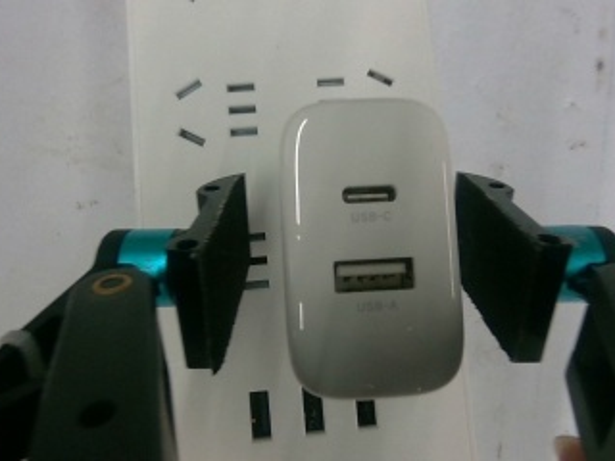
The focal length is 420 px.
<question>Q: distance between the charger at pixel (x=369, y=239) and the spot at (x=610, y=102)?</question>
<answer>About 0.136m.</answer>
<question>what depth is the charger at pixel (x=369, y=239) at</question>
<answer>About 0.075m.</answer>
<question>Can you measure the spot at (x=527, y=419) to the spot at (x=79, y=227)?</question>
<answer>About 0.166m.</answer>
